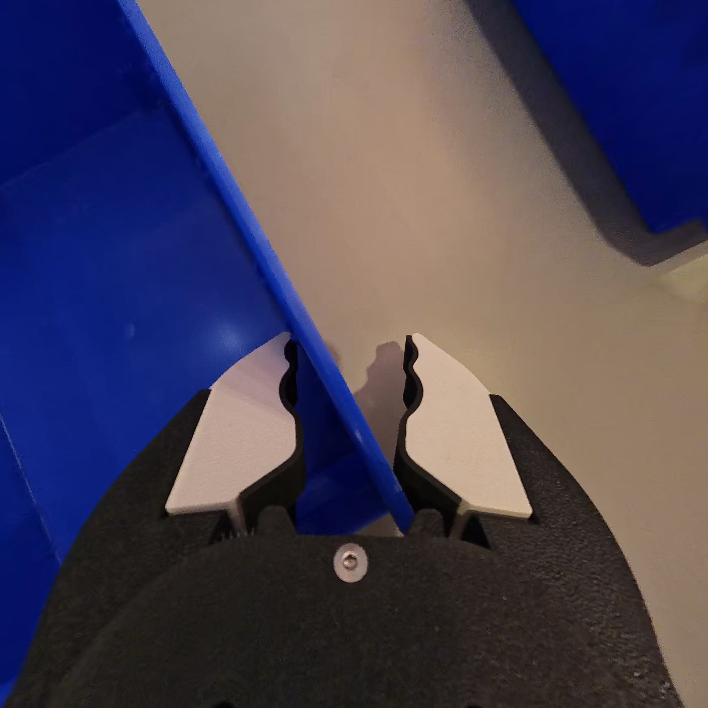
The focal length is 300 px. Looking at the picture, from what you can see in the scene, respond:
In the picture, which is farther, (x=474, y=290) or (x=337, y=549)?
(x=474, y=290)

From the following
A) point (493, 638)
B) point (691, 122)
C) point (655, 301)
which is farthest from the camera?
point (655, 301)

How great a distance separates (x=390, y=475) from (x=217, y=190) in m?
0.196

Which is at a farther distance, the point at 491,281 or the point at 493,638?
the point at 491,281

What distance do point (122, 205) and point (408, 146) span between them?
0.184 m

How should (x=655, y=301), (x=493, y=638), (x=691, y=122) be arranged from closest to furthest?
(x=493, y=638)
(x=691, y=122)
(x=655, y=301)

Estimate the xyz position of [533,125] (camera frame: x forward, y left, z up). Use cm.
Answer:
(18.6, -11.2, 14.3)

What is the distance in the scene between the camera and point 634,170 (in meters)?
0.169

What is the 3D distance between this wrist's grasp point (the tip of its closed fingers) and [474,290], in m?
0.086

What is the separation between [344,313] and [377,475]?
11.3cm

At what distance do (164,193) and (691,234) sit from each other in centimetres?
32.0

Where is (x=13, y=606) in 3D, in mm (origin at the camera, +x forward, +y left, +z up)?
(147, 169, -125)

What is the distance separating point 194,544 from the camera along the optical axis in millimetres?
54

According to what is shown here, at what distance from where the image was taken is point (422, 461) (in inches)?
2.81

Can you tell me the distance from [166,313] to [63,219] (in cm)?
9.2

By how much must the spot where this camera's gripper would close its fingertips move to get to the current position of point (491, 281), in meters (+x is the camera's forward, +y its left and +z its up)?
(0.034, -0.083, 0.035)

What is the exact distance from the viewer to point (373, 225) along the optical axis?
18.5cm

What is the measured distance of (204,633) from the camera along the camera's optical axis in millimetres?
41

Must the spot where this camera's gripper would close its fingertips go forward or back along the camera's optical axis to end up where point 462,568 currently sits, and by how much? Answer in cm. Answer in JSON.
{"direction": "back", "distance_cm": 9.5}

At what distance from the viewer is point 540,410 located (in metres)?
0.170

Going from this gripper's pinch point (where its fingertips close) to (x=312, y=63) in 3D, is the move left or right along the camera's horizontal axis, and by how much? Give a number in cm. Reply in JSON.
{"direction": "left", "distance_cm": 2.7}

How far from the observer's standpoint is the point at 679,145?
0.474 feet

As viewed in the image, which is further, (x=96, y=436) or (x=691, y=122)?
(x=96, y=436)

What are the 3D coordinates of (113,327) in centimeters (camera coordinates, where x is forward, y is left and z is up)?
(18.0, 14.6, 1.6)

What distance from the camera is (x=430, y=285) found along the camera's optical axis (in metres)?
0.180

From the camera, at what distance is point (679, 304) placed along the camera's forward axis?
0.172m

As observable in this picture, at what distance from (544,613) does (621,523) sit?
174 mm
